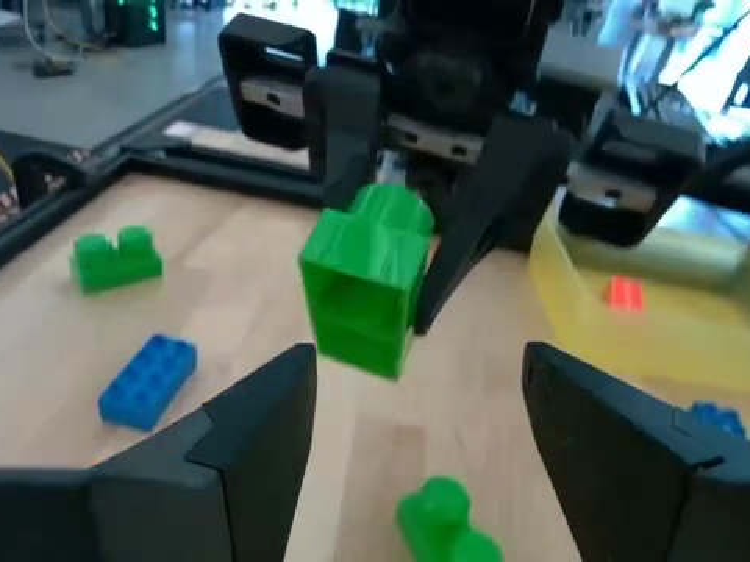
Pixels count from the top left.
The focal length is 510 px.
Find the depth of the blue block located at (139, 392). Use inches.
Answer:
11.8 in or so.
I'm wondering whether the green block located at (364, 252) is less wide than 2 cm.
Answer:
no
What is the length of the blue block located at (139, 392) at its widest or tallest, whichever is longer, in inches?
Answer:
2.5 in.
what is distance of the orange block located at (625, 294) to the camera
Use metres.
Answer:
The camera is 0.503 m from the orange block located at (625, 294).
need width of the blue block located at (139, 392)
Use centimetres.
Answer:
I'd say 3.5 cm.
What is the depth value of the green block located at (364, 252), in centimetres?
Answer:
Estimated at 13.9 cm.
